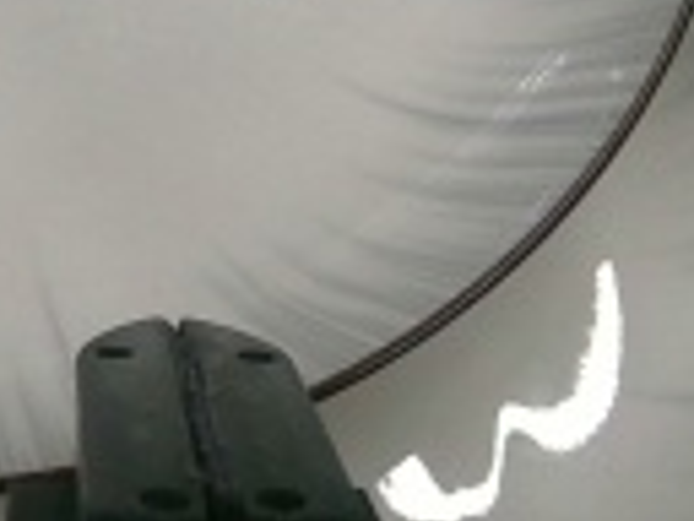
### which one closer to camera, the point at (x=187, y=328) or the point at (x=192, y=274)?
the point at (x=187, y=328)

### What's the depth of the point at (x=637, y=94) in this frame?
Roughly 16.1 cm from the viewpoint.

### distance camera the point at (x=268, y=360)
That's 10.0 cm.

### Estimate the distance from the camera to the point at (x=528, y=51).
15.8 cm or so.

### How far off is the point at (x=528, y=51) from the point at (x=631, y=94)?
Around 1.4 cm, point to point.

### depth of the point at (x=631, y=94)
I'd estimate 16.1 cm.

